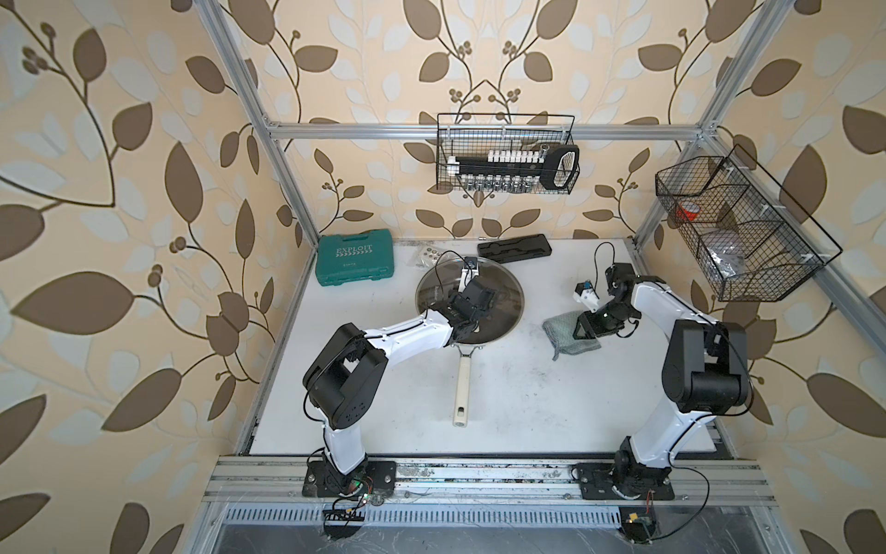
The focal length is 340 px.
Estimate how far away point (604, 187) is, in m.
1.097
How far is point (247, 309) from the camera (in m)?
0.893
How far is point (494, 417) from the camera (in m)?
0.846
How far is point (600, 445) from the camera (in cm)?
81.4
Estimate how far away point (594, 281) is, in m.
0.887
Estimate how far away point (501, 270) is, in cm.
104.3
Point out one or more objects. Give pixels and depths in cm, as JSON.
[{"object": "aluminium front rail", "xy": [236, 479], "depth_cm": 76.5}, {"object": "black socket holder tool", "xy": [553, 167], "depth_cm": 85.1}, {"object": "clear plastic bag", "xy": [729, 260], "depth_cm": 73.7}, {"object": "green tool case", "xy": [368, 253], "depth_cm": 112.5}]
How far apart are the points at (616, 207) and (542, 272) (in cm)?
33.5
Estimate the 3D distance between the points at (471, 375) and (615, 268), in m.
0.429
